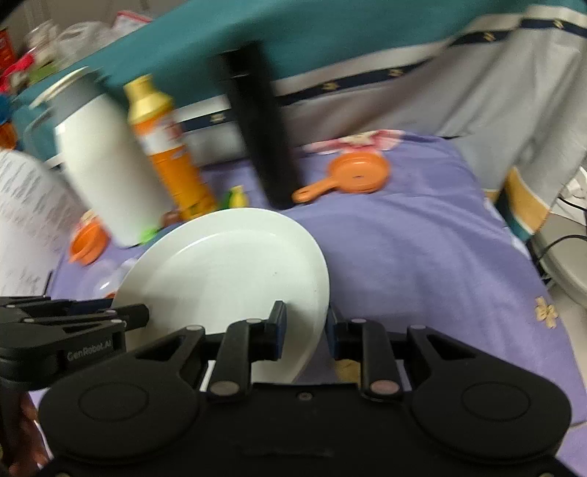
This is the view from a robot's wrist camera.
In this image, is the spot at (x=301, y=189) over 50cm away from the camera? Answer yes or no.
no
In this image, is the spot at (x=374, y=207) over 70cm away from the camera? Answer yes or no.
no
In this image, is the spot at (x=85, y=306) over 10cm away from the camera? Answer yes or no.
yes
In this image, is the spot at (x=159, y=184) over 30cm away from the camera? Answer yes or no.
yes
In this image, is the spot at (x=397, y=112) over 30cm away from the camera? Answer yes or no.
yes
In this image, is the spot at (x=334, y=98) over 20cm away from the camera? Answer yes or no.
yes
